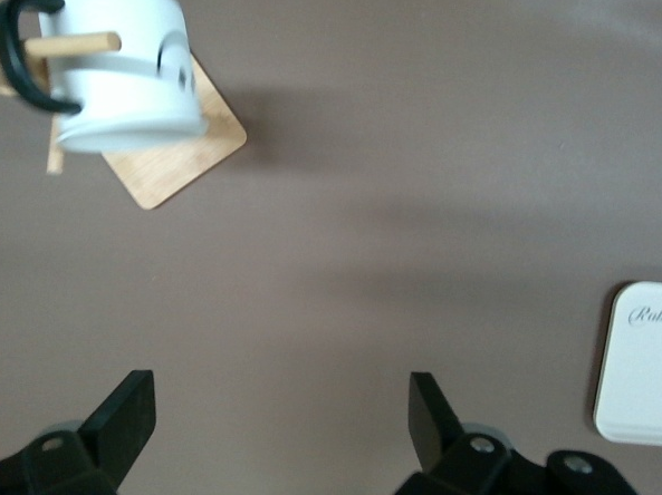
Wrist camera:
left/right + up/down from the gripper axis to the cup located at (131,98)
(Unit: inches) left: 3.6 inches; up: 5.2 inches
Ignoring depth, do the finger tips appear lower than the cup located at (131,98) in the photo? yes
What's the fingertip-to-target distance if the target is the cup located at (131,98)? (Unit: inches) about 7.3 inches
